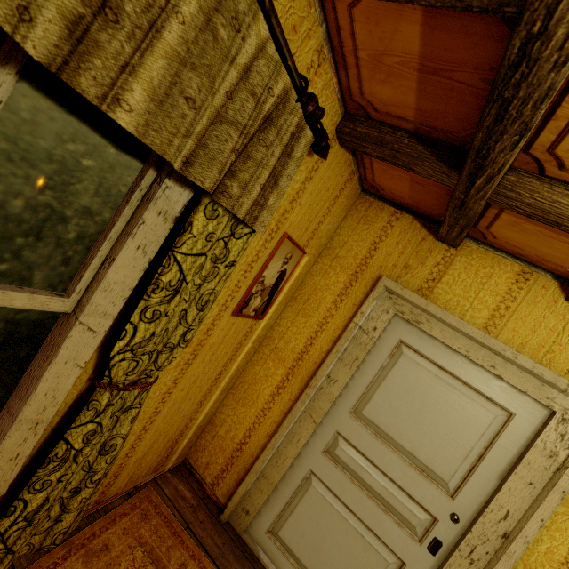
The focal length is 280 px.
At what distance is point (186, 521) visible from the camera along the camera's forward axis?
2131 mm

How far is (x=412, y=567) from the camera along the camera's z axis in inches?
74.3

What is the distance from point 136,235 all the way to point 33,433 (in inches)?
34.9

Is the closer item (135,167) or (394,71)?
(135,167)

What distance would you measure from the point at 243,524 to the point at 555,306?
2.77m

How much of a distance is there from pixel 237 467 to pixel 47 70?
2.67m

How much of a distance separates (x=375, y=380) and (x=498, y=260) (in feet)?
4.03

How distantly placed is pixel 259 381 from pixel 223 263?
1499 millimetres

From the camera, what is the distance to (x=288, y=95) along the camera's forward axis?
100 cm

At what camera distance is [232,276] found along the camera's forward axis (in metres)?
1.63

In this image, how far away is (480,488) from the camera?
72.3 inches

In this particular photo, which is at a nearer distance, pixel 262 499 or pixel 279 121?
pixel 279 121

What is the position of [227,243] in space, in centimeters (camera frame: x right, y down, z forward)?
(-25, -18, 126)

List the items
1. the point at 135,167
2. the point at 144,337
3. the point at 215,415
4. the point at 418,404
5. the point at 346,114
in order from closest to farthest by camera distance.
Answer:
the point at 135,167 < the point at 144,337 < the point at 346,114 < the point at 418,404 < the point at 215,415

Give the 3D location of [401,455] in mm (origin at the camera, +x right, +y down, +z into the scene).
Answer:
(839, 1228, 2041)

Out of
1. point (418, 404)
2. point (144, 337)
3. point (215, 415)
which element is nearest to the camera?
point (144, 337)

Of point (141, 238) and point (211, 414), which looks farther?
point (211, 414)

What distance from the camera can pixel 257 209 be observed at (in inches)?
46.9

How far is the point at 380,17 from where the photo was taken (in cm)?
102

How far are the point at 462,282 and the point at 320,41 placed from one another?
1734 mm

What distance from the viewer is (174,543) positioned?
1.93 metres

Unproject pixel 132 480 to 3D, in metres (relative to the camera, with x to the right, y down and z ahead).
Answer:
(-1.08, 1.40, 2.03)

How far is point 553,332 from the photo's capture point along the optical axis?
5.94 feet
